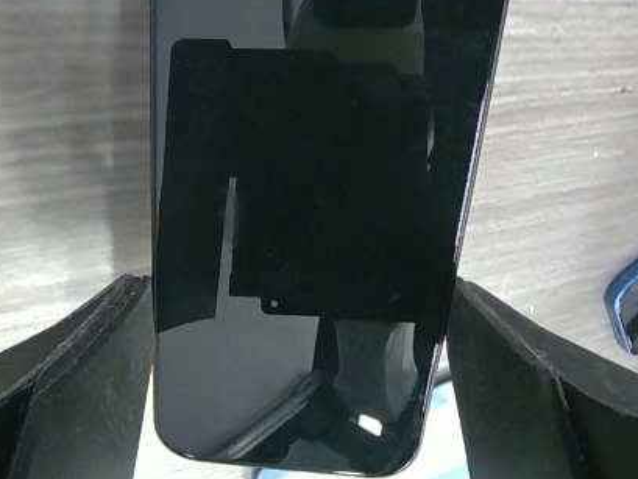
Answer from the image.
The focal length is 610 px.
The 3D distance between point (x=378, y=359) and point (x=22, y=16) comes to 11.3 cm.
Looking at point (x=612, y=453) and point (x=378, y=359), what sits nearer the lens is point (x=612, y=453).
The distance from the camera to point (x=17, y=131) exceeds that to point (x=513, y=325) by 3.1 cm.
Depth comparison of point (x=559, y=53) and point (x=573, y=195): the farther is point (x=573, y=195).
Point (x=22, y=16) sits 12.8 cm from the camera.
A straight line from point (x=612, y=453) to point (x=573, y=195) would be 19.8 cm long.
